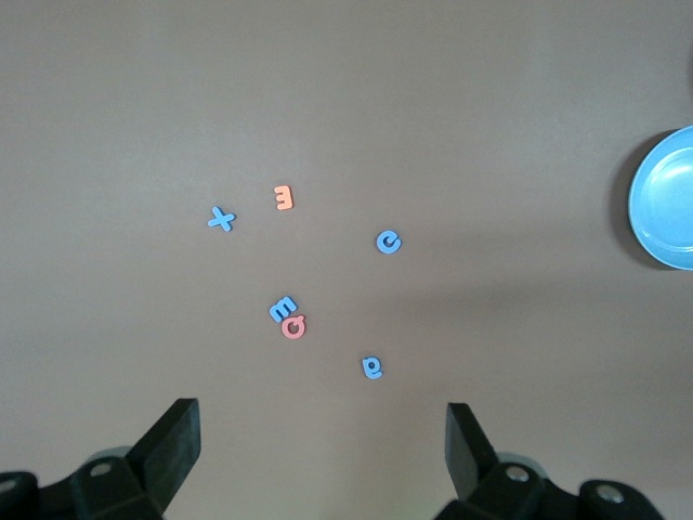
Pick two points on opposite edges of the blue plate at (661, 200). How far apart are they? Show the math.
Actual size ≈ 16.1 cm
Edge pixels: (661, 142), (661, 261)
Size in pixels = 261 − 142 = 119 px
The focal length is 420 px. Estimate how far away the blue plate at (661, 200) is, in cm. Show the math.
Distance = focal length × actual size ÷ size in pixels = 420 × 16.1 ÷ 119 = 56.8 cm
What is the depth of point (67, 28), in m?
0.56
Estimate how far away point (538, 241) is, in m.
0.60
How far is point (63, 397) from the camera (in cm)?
63.8
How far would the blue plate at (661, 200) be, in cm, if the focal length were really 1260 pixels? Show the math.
Distance = focal length × actual size ÷ size in pixels = 1260 × 16.1 ÷ 119 = 170.5 cm
